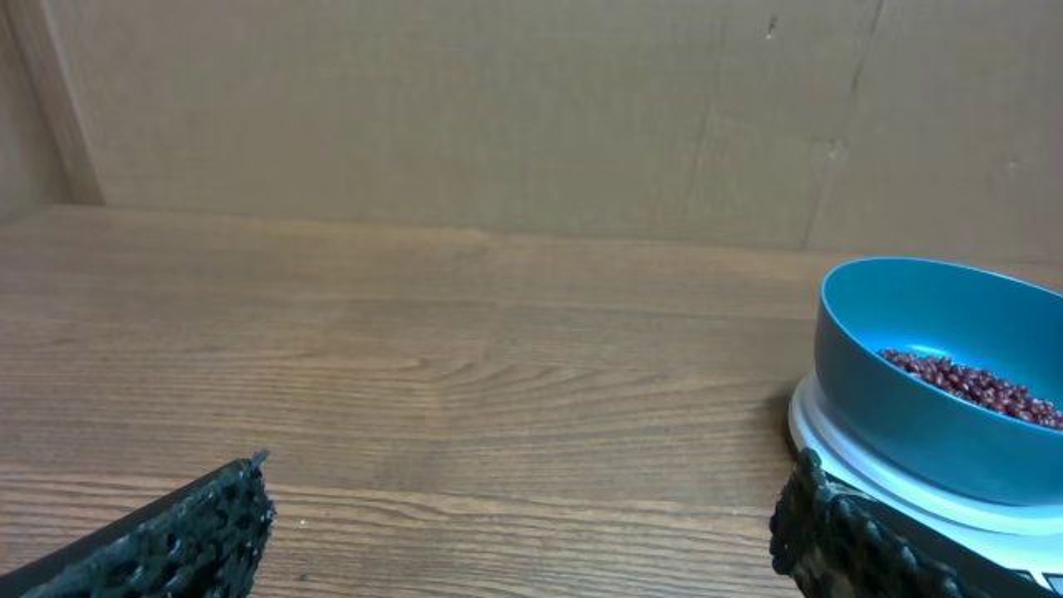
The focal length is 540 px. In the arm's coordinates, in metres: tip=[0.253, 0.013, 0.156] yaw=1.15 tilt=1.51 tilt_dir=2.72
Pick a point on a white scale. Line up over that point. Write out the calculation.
White scale: at (1014, 534)
Going straight down, the gripper lands: below the picture
Error right in the picture: about 0.248 m
Error up in the picture: about 0.108 m
Picture right, in the arm's axes = (cos(yaw), sin(yaw)) = (cos(1.15), sin(1.15)) = (0.408, 0.913)
Picture up, in the arm's axes = (-sin(yaw), cos(yaw)) = (-0.913, 0.408)
Move = error right * picture right + error up * picture up = 0.248 * (0.408, 0.913) + 0.108 * (-0.913, 0.408) = (0.003, 0.270) m
Target = tip + move = (0.253, 0.013) + (0.003, 0.270) = (0.256, 0.283) m
Length of the move = sqrt(0.003^2 + 0.270^2) = 0.270 m
Lined up before moving (within 0.02 m)? 0.270 >= 0.02, so no
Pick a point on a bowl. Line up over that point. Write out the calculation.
Bowl: at (909, 304)
Going straight down, the gripper lands: below the picture
Error right in the picture: about 0.259 m
Error up in the picture: about 0.248 m
Picture right, in the arm's axes = (cos(yaw), sin(yaw)) = (cos(1.15), sin(1.15)) = (0.408, 0.913)
Picture up, in the arm's axes = (-sin(yaw), cos(yaw)) = (-0.913, 0.408)
Move = error right * picture right + error up * picture up = 0.259 * (0.408, 0.913) + 0.248 * (-0.913, 0.408) = (-0.121, 0.338) m
Target = tip + move = (0.253, 0.013) + (-0.121, 0.338) = (0.132, 0.351) m
Length of the move = sqrt((-0.121)^2 + 0.338^2) = 0.359 m
Lined up before moving (within 0.02 m)? 0.359 >= 0.02, so no
